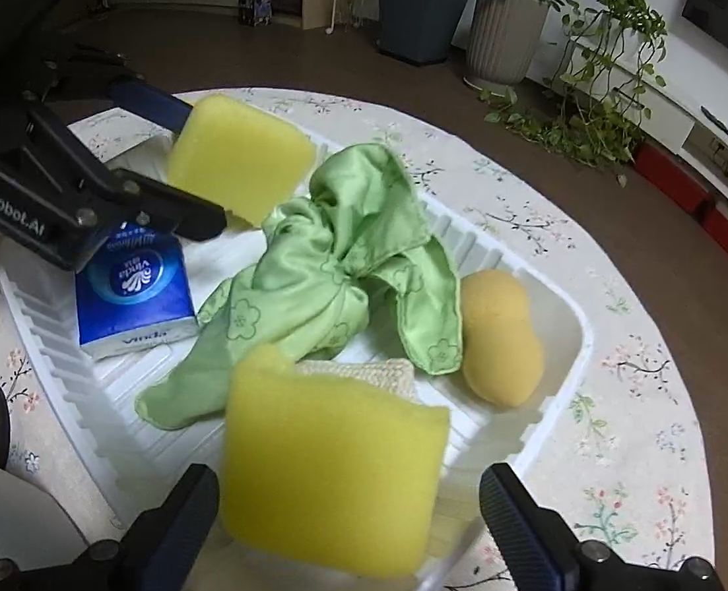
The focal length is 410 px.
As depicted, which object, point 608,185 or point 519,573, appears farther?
point 608,185

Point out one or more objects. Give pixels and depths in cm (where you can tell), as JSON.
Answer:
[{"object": "blue tissue pack", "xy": [132, 294], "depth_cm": 15.1}, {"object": "tan oval sponge", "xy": [499, 343], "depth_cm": 15.4}, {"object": "green cloth", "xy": [340, 274], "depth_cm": 14.5}, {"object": "knitted beige cloth", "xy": [367, 373]}, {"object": "white ribbed tray", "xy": [558, 406], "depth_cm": 14.2}, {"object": "yellow sponge", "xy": [241, 159], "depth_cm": 17.8}]

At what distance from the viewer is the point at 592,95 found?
3.903 feet

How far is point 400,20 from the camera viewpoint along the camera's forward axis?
1.505m

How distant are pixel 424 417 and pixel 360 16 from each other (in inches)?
95.88

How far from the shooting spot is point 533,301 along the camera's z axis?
0.185 m

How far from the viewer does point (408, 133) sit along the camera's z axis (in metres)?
0.305

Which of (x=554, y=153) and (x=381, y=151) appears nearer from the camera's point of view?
(x=381, y=151)

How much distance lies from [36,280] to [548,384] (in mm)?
271

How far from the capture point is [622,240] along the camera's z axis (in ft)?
3.452

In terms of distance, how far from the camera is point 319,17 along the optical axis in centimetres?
191.6

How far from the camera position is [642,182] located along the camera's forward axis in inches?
51.94

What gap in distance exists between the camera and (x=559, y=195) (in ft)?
3.691

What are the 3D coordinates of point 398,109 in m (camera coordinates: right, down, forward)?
(0.125, -0.670, 1.335)

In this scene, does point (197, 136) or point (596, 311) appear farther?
point (596, 311)

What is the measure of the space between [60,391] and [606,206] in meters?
1.411

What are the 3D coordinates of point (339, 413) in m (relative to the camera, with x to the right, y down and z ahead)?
(-0.007, 0.033, 0.111)

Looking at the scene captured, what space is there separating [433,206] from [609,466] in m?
0.157
